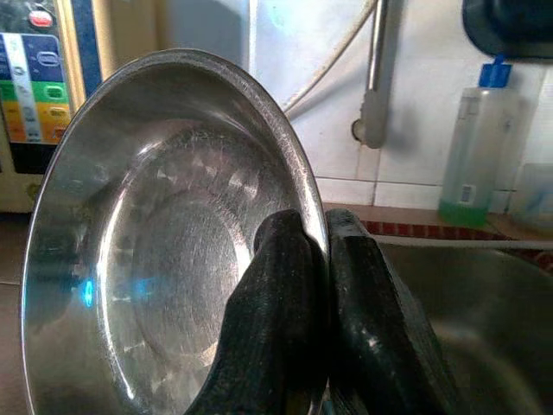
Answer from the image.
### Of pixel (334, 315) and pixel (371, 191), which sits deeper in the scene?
pixel (371, 191)

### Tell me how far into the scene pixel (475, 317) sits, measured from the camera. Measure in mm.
437mm

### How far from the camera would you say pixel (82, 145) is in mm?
169mm

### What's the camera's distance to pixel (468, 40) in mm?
442mm

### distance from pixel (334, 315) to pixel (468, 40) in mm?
499mm

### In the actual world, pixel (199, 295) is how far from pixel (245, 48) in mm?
397mm

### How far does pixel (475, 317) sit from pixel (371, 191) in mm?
211mm

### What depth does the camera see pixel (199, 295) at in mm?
151mm

